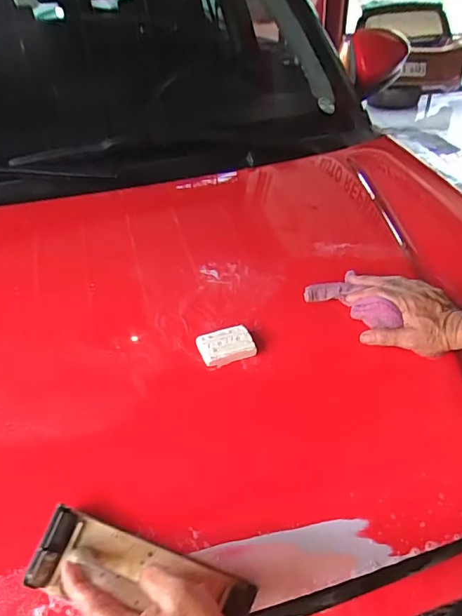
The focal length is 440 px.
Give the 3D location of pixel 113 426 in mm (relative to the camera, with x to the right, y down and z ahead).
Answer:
(-143, 147, 519)

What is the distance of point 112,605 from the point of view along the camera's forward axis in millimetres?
346

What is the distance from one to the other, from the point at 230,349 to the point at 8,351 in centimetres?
29.8

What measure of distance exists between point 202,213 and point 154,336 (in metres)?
1.426

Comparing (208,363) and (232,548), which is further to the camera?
(208,363)

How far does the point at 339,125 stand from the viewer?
1315 millimetres

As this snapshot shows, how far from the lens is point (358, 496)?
48.4 centimetres

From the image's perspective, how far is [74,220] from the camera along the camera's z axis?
6.083ft

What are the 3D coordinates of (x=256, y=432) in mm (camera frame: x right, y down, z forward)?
(32, 161, 542)

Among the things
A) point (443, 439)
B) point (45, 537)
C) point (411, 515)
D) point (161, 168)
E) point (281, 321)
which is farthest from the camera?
point (161, 168)

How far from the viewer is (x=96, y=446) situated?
502 mm

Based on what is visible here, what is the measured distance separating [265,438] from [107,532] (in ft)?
0.705

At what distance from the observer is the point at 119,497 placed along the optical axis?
46.6 centimetres

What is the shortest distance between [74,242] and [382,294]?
64.77 inches

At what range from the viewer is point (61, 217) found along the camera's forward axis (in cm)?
184.5

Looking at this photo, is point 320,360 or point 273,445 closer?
point 273,445

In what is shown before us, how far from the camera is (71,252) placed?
2068mm

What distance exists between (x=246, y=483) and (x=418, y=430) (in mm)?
238

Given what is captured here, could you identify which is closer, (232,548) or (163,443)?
(232,548)

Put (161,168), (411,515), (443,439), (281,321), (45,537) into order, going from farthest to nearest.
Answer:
1. (161,168)
2. (281,321)
3. (443,439)
4. (411,515)
5. (45,537)

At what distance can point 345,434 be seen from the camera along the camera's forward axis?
54.8 cm

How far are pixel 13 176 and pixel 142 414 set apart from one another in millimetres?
701

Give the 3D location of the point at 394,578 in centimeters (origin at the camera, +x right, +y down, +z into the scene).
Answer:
(19.6, 32.5, 48.2)
